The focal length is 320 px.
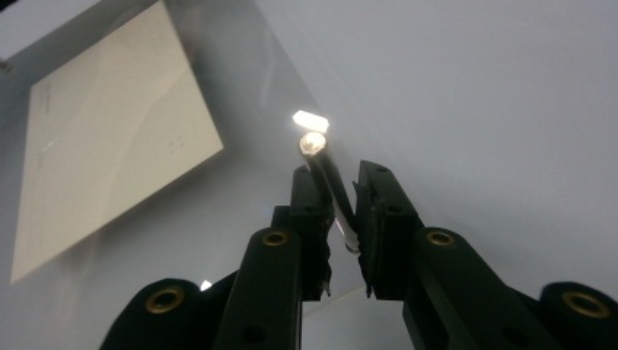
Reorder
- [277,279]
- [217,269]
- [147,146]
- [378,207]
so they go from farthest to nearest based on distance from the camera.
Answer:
[147,146], [217,269], [378,207], [277,279]

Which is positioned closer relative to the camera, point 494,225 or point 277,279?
point 277,279

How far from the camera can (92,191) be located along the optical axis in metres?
0.22

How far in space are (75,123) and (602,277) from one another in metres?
0.35

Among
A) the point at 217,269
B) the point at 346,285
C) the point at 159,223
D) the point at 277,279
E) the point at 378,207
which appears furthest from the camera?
the point at 159,223

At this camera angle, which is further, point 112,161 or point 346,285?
point 112,161

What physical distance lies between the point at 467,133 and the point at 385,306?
105mm

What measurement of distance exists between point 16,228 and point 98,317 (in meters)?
0.11

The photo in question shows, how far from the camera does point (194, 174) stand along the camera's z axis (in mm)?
205

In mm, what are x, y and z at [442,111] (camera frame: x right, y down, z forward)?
(80, -38, 188)

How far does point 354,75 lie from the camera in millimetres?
220

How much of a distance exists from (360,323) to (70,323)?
6.14 inches

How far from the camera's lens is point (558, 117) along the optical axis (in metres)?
0.17

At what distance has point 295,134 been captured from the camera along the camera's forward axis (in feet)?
0.67

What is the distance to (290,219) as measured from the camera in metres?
0.08

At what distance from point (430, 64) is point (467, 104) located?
0.134 ft

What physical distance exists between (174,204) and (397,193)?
15.5 cm

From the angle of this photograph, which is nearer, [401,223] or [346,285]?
[401,223]

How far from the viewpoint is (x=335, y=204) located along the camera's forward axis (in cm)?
9.2

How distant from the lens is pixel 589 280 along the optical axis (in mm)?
129

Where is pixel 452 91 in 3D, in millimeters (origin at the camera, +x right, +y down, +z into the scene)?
(89, -51, 194)

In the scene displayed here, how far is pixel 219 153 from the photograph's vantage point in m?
0.21

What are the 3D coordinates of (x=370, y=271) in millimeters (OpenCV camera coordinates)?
(16, 25, 80)
